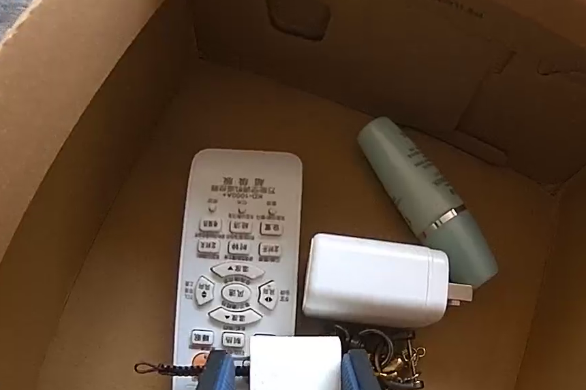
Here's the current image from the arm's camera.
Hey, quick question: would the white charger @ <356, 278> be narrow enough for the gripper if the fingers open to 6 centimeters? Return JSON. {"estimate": true}
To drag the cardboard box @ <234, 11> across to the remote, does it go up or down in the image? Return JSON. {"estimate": "down"}
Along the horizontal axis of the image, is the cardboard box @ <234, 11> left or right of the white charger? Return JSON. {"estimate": "left"}
